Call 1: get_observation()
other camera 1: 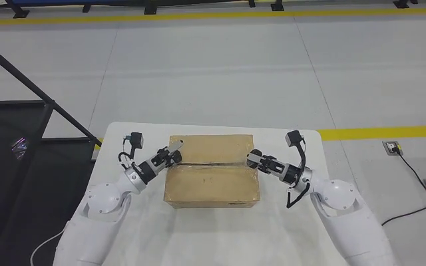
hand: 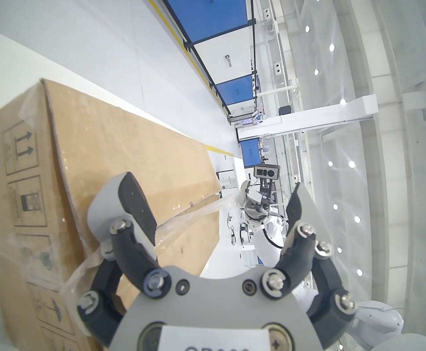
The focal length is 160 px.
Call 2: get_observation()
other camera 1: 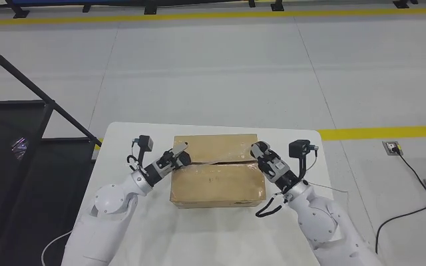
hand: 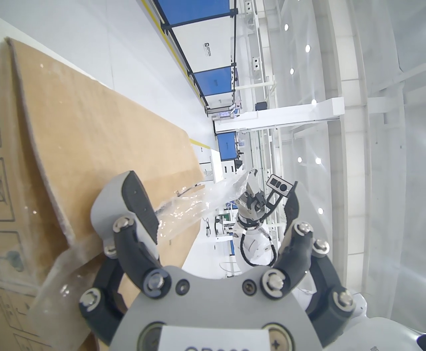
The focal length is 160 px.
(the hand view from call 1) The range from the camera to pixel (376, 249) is 4.20 m.
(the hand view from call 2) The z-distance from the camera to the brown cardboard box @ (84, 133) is 0.10 m.
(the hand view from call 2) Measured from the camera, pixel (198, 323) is 0.05 m away.
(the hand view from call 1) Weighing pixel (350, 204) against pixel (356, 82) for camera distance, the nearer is pixel (356, 82).
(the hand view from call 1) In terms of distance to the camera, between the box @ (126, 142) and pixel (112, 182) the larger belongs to the box @ (126, 142).
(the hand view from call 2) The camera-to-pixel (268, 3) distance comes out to 5.13 m.
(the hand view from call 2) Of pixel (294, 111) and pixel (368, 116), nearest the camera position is pixel (368, 116).
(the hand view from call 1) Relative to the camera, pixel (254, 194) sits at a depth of 0.34 m.
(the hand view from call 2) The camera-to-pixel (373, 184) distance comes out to 4.13 m.
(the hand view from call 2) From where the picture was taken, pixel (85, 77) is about 0.11 m away.
